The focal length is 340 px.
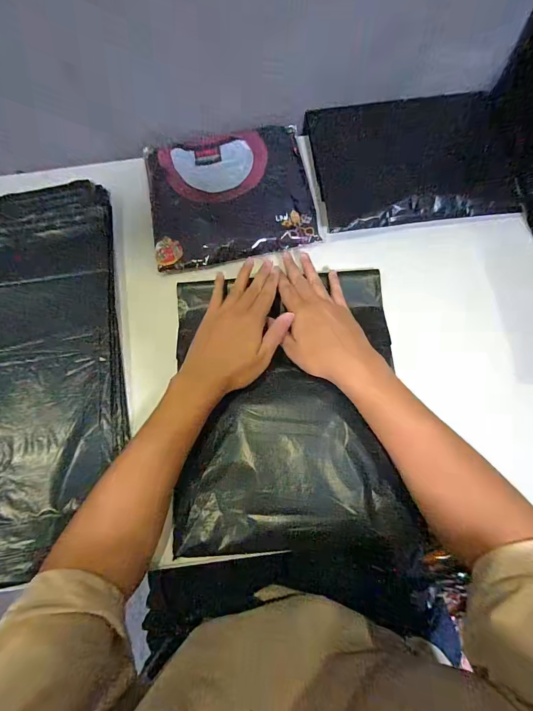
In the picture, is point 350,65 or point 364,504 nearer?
point 364,504

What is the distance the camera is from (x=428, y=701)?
0.897 feet

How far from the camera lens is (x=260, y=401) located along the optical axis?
0.42m

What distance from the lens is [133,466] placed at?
1.111ft

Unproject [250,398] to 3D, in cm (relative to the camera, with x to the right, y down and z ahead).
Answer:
(-2.0, 5.3, 42.0)

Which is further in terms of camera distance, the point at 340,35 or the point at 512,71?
the point at 340,35

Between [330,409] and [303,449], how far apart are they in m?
0.06

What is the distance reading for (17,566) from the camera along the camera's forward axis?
0.38 m

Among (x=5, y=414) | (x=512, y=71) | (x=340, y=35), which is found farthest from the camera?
(x=340, y=35)

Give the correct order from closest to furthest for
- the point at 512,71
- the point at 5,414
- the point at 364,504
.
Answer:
the point at 364,504
the point at 5,414
the point at 512,71

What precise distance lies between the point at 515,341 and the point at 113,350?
545mm

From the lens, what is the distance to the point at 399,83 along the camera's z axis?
1.821ft

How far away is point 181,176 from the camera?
52.6 cm

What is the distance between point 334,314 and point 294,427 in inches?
5.55

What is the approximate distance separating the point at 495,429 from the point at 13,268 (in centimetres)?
71.3

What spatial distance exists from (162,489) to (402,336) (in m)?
0.45

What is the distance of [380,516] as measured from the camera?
1.231ft

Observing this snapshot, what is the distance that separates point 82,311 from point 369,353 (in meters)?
0.38

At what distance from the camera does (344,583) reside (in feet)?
1.26

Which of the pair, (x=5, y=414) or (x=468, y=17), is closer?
(x=5, y=414)

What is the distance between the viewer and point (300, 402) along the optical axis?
41.6 cm

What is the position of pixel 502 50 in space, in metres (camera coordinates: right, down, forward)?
(0.330, -0.426, 0.480)

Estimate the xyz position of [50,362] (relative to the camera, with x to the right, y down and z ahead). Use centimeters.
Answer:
(-27.8, 0.9, 44.3)
